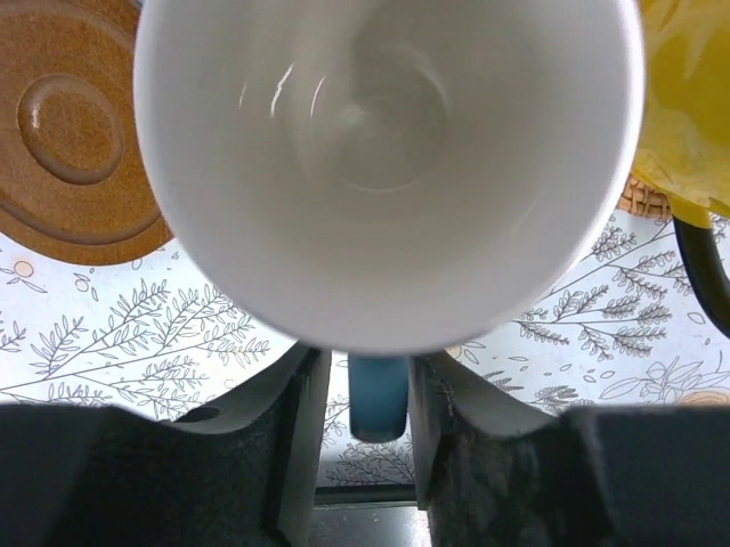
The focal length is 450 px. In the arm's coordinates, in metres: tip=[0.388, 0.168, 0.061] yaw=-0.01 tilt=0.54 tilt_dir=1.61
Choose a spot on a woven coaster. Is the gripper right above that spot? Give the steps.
Woven coaster: at (640, 199)
Where the gripper would land: (367, 334)
Error right in the picture ≈ 0.111 m
Error up in the picture ≈ 0.037 m
Picture right, in the arm's axes = (cos(yaw), sin(yaw)) = (cos(-0.01), sin(-0.01)) = (1.000, -0.010)
Picture up, in the arm's axes = (-sin(yaw), cos(yaw)) = (0.010, 1.000)
Move = error right · picture right + error up · picture up = 0.111 · (1.000, -0.010) + 0.037 · (0.010, 1.000) = (0.111, 0.036) m
Target = tip + move = (0.388, 0.168) + (0.111, 0.036) = (0.499, 0.204) m
Length of the move = √(0.111² + 0.036²) = 0.117 m
Lined up (within 0.02 m)? 0.117 ≥ 0.02, so no
